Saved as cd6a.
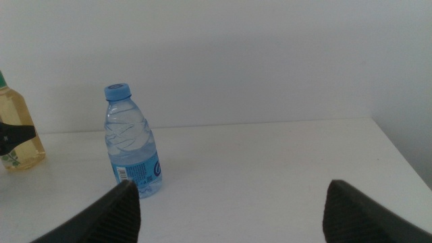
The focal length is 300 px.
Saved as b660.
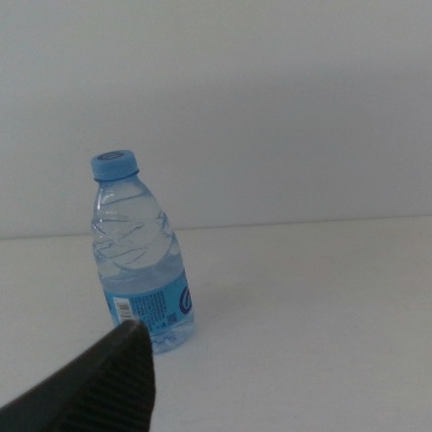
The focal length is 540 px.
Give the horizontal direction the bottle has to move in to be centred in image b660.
right
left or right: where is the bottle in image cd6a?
left
